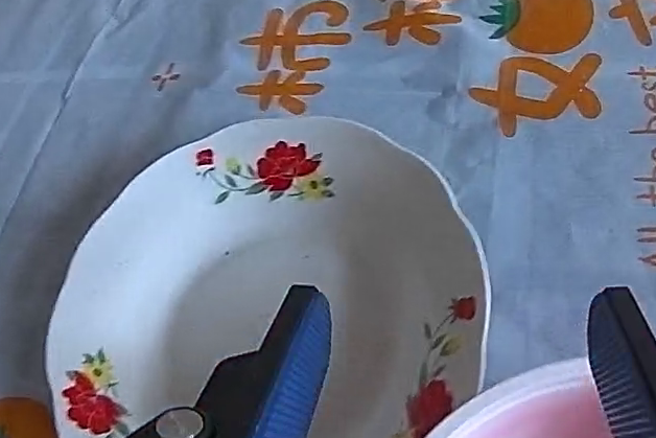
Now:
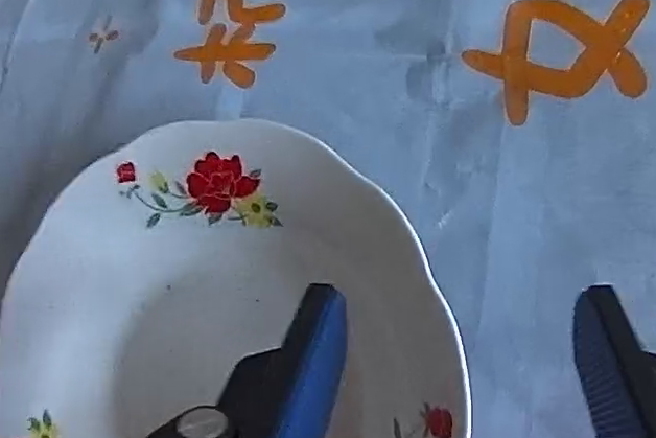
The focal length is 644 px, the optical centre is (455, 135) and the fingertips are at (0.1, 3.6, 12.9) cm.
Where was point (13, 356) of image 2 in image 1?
[79, 305]
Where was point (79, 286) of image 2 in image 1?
[149, 248]
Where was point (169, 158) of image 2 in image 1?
[244, 146]
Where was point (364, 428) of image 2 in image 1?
[396, 335]
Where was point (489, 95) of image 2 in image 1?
[488, 118]
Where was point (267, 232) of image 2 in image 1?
[321, 204]
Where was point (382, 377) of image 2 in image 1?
[415, 295]
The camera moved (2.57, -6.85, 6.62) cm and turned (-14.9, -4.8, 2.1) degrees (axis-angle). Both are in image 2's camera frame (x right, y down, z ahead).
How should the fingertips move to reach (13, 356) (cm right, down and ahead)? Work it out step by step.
Match in image 1: (79, 305)
Lens distortion: too large to triangulate
Estimated depth ≈ 18.2 cm
Right of the camera ≈ -16.0 cm
Down from the camera ≈ 8.0 cm
Offset = (right, down, depth) - fingertips = (-16.0, 8.0, 18.2) - (0.1, 3.6, 12.9) = (-16.1, 4.4, 5.3) cm
If I closed now, would that point be between the fingertips? no
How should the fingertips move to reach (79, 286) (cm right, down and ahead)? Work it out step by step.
Match in image 1: (149, 248)
Lens distortion: noticeable, but triangulation still works here
With the camera's turn undone = (149, 248) rotated by (14.9, 4.8, -2.1) degrees = (218, 88)
Disparity in y = 88 - 286 = -198 px
Pixels from centre = 88 - 135 = -47 px
Depth = (focal length · move down - pixels from centre · move ahead) / disparity = (644 · (-6.85) - (-47) · 6.62) / (-198) = (-4411.4 - (-311.14)) / (-198) = -4100.26 / (-198) = 20.7 cm
Right of the camera ≈ -14.1 cm
Down from the camera ≈ 5.7 cm
Offset = (right, down, depth) - fingertips = (-14.1, 5.7, 20.7) - (0.1, 3.6, 12.9) = (-14.2, 2.1, 7.8) cm
If I closed now, would that point be between the fingertips? no
